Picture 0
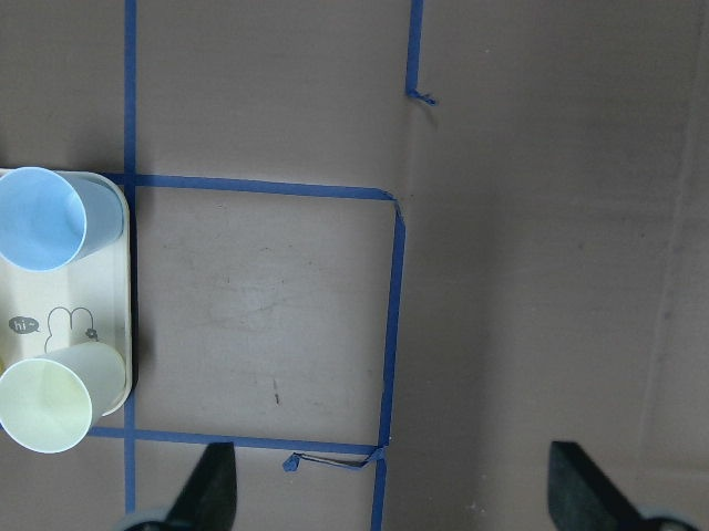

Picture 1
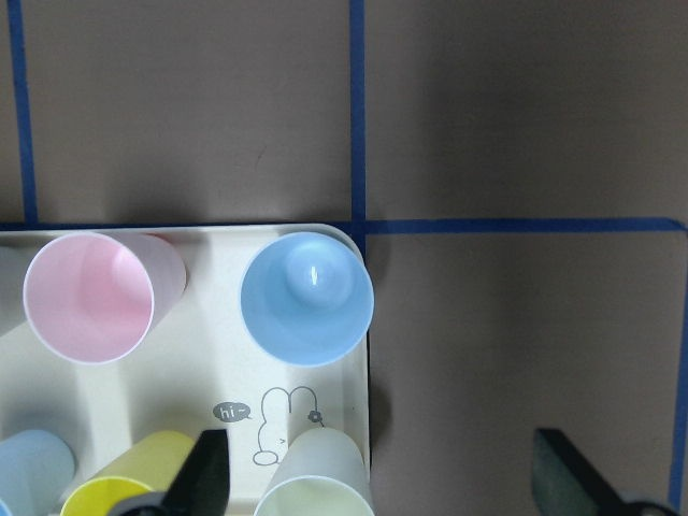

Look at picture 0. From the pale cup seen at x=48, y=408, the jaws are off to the right as seen in the photo.
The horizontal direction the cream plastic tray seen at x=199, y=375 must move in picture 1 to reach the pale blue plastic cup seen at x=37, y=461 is left.
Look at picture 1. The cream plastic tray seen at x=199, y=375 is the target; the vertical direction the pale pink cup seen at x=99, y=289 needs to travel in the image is down.
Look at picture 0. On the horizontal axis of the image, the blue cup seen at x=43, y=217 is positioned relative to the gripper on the left.
